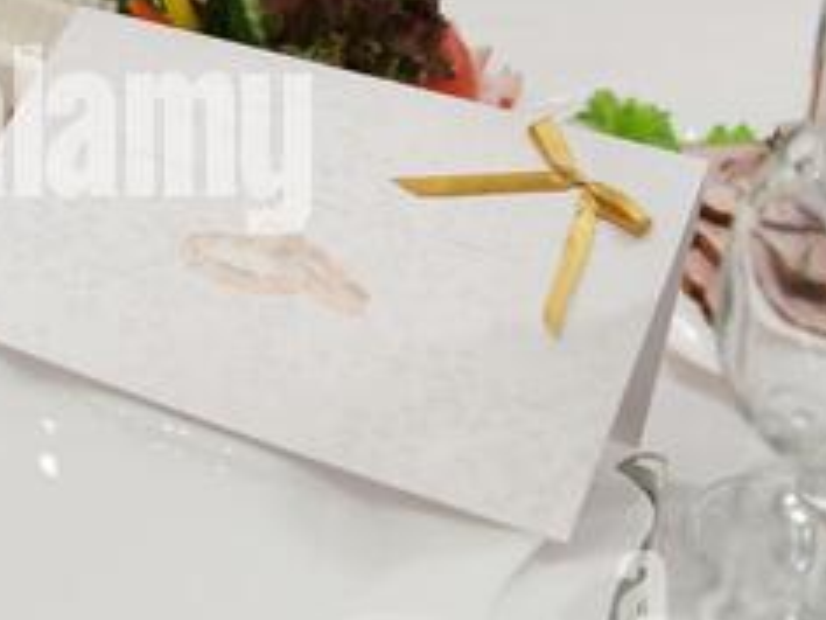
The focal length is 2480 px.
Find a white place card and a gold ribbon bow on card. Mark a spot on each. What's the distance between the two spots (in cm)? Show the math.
White place card: at (313, 267), depth ≈ 63.4 cm
Gold ribbon bow on card: at (554, 183), depth ≈ 63.7 cm
Difference in the image plane ≈ 6.6 cm
Depth difference = 63.7 - 63.4 = 0.3 cm
Total distance = sqrt(difference in the image plane^2 + depth difference^2) = sqrt(6.6^2 + 0.3^2) = 6.6 cm
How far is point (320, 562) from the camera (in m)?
0.593
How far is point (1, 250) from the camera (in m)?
0.651
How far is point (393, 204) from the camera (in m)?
0.640
